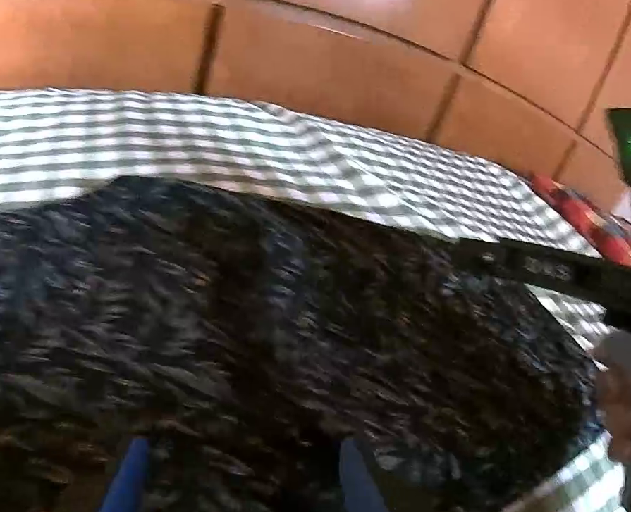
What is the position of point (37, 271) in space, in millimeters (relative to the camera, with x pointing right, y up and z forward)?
(-139, -3, 188)

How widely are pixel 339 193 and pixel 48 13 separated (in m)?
0.42

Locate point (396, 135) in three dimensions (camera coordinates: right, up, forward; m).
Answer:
(0.130, 0.190, 0.659)

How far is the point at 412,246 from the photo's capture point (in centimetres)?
33.3

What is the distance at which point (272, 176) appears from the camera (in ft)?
1.25

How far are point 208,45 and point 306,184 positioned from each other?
0.29 meters

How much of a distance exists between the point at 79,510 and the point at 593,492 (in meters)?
0.31

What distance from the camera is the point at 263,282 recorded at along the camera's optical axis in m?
0.24

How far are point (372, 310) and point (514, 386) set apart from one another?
10.8 centimetres

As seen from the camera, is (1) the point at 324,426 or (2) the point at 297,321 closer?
(1) the point at 324,426

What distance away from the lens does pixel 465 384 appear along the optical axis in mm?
238

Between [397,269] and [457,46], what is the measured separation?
53.4 cm

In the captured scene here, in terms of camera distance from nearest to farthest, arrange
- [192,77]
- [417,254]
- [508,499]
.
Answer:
[508,499]
[417,254]
[192,77]

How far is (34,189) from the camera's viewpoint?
26.7 centimetres

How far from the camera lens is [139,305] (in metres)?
0.20

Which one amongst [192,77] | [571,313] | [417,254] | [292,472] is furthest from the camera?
[192,77]

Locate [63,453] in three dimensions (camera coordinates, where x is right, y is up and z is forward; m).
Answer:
(-0.088, -0.067, 0.122)

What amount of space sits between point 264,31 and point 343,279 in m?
0.43

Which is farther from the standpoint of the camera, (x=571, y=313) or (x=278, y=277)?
(x=571, y=313)

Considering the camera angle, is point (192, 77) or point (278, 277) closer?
point (278, 277)

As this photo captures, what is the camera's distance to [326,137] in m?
0.50

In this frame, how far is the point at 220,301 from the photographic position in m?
0.22

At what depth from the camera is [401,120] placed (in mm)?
709
